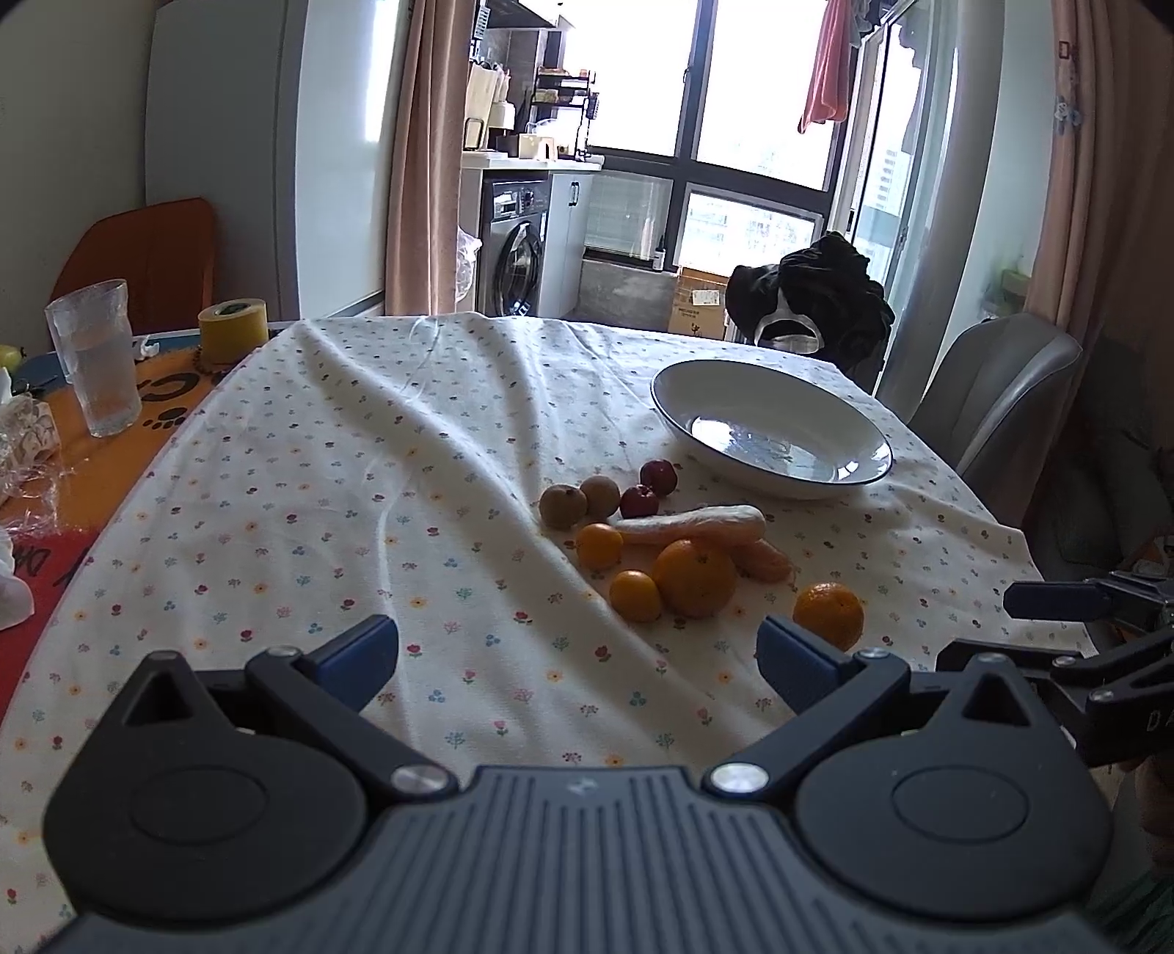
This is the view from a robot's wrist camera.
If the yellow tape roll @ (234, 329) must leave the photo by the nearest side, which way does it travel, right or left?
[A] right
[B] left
B
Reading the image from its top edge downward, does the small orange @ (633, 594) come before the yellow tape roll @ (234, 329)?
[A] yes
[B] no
B
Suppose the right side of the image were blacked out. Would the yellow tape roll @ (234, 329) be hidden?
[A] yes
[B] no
B
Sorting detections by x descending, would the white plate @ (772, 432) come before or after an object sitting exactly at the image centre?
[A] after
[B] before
B
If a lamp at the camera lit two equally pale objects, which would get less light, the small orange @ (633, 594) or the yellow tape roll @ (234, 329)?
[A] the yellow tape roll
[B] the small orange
A
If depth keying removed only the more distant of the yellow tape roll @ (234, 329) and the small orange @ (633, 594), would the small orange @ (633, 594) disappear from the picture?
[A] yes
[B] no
B
